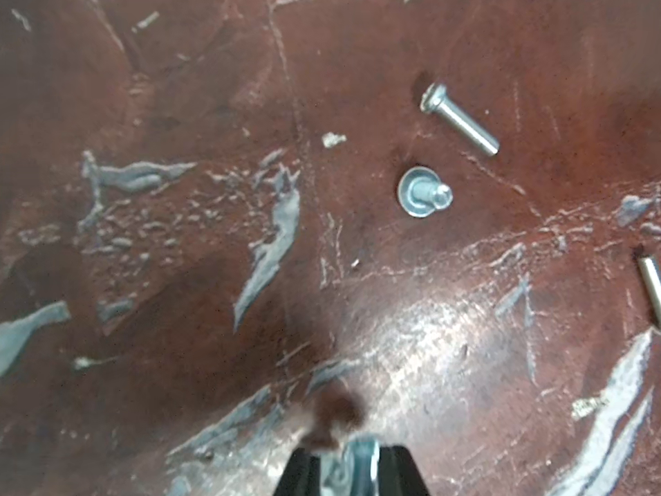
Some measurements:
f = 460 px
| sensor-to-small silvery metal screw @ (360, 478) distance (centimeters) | 12.7 |
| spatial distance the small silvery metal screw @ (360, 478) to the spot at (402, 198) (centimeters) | 7.0 |
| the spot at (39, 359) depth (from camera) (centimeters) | 11.0 |
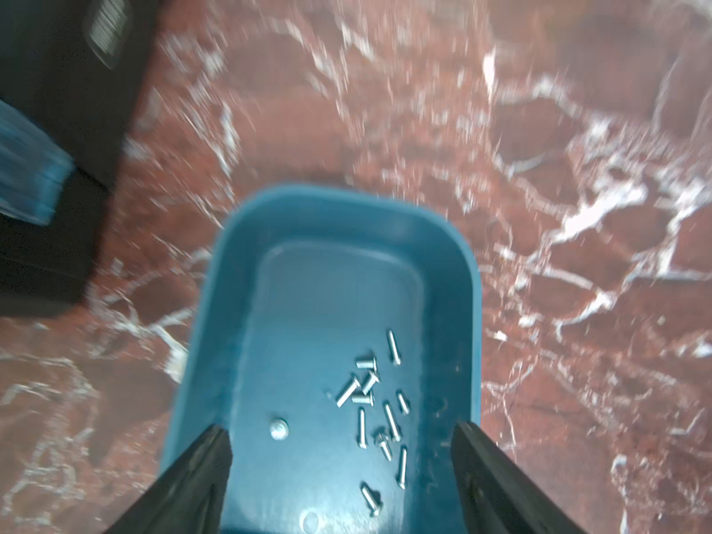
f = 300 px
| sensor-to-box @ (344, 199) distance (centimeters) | 19.1 |
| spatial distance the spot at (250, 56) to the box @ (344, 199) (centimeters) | 20.2 |
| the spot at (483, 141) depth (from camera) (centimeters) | 29.1 |
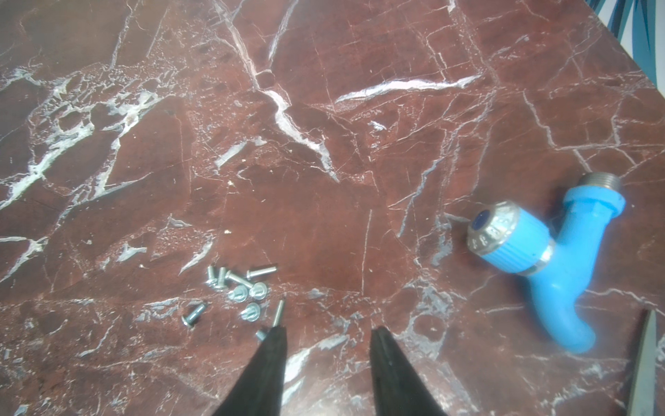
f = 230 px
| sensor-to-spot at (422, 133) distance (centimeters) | 20.2 |
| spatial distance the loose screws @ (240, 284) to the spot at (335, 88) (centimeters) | 18.0 |
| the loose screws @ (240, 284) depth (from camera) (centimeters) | 18.1 |
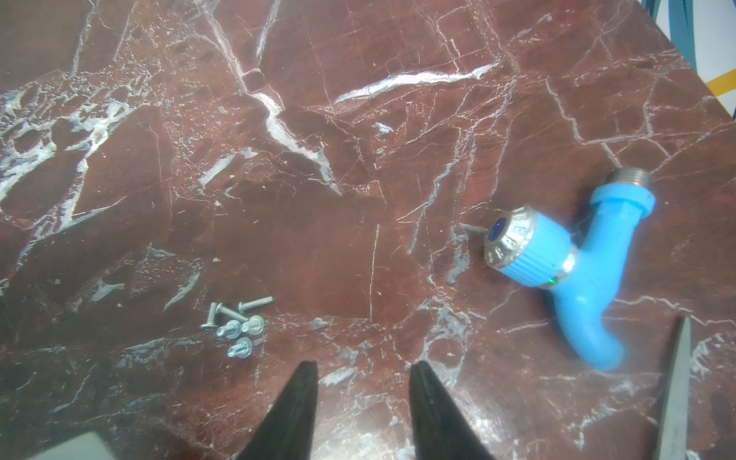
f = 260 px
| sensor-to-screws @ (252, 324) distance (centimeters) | 17.3 |
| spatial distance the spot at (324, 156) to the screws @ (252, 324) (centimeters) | 12.3 |
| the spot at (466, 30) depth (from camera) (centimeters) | 21.4 |
